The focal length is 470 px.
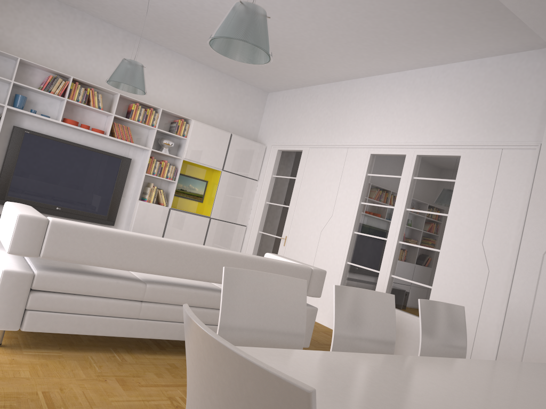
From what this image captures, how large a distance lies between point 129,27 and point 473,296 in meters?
5.94

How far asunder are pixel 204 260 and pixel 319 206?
11.5 feet

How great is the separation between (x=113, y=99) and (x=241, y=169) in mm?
2354

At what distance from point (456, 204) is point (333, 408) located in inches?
170

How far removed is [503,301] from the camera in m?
4.48

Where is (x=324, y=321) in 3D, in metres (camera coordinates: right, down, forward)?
(0.69, 1.69, 6.30)

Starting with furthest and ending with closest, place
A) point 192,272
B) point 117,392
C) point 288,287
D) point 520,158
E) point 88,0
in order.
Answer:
point 88,0, point 520,158, point 192,272, point 117,392, point 288,287

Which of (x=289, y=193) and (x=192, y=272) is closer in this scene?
(x=192, y=272)

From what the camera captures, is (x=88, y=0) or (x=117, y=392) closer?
(x=117, y=392)

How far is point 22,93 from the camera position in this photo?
6.47 m

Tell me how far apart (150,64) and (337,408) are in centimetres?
712

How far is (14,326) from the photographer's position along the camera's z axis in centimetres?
294

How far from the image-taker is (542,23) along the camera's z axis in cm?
398

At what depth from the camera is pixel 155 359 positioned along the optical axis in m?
3.43

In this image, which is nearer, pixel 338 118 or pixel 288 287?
pixel 288 287

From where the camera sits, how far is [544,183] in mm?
4263

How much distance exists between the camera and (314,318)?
4.35 metres

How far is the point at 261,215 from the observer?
8067 millimetres

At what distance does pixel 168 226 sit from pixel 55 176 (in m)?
1.81

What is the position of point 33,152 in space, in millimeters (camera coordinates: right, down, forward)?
(-3308, -582, 6540)

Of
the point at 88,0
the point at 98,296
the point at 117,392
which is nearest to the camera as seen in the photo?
the point at 117,392

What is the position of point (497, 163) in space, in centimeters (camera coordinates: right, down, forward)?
(231, -32, 485)

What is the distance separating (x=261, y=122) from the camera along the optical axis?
28.8 ft
